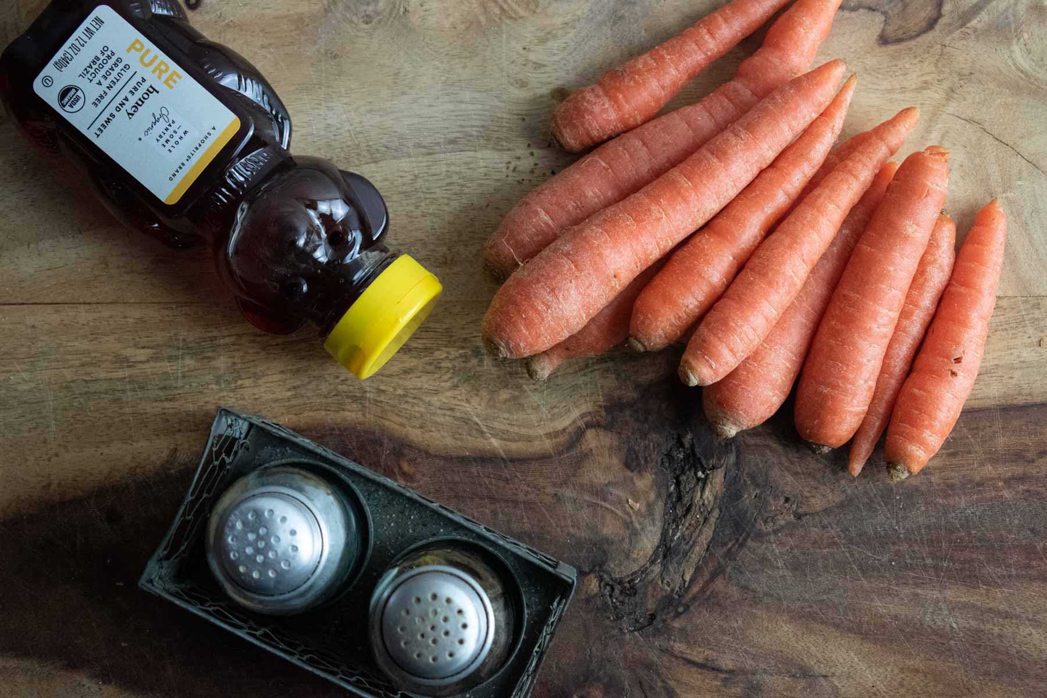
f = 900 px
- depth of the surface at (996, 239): 0.311 m
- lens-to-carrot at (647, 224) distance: 0.298 m
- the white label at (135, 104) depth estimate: 0.272 m
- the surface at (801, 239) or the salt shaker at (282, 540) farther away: The surface at (801, 239)
